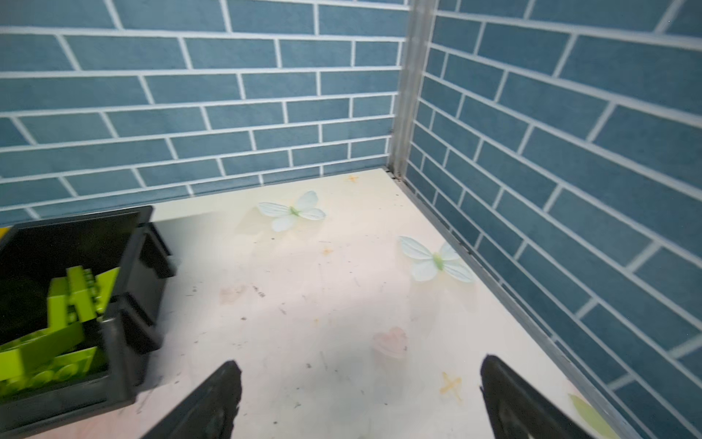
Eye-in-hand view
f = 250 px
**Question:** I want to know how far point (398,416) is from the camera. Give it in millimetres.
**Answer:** Maybe 224 mm.

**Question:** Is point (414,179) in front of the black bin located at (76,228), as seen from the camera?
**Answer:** no

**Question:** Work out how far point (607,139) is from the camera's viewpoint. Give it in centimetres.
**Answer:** Approximately 25 cm.

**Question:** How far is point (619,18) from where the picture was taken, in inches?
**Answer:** Roughly 9 in from the viewpoint.

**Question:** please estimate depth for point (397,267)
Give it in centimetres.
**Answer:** Close to 35 cm.

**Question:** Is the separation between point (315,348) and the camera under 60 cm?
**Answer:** yes

